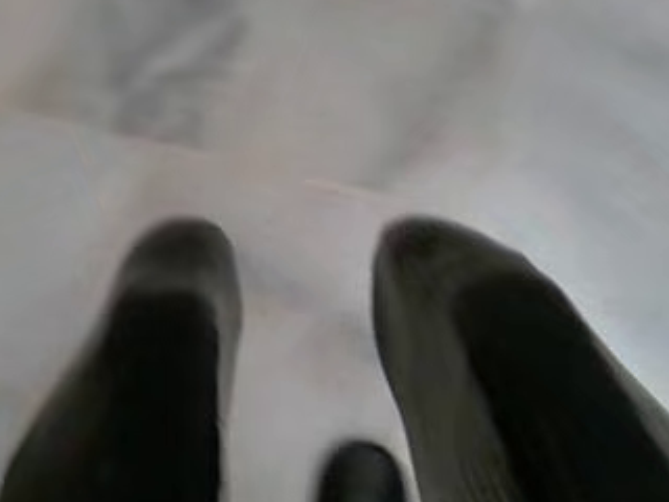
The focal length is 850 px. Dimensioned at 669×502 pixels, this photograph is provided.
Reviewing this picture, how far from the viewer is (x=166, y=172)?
0.682 metres

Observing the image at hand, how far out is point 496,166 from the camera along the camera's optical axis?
67.8 cm

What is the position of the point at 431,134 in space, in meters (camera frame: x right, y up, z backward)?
(0.074, 0.091, -0.682)

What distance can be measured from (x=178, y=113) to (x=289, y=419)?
26.2 cm

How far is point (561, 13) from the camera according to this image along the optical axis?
707 millimetres

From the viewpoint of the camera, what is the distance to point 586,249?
669mm

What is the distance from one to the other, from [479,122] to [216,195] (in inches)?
8.49

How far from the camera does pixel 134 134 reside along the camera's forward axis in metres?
0.690

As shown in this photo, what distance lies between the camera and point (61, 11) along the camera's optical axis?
0.725m

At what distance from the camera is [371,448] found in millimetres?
653

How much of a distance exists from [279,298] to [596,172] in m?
0.260

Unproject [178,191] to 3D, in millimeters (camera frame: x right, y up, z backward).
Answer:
(-128, 48, -679)

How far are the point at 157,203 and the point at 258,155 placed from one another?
9.1 centimetres

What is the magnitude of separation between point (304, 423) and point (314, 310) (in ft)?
0.282

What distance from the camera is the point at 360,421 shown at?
0.655m

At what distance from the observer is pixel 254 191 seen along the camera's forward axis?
2.223ft

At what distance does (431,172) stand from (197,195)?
0.186m

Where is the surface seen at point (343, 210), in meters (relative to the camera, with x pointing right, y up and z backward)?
(0.005, 0.032, -0.674)
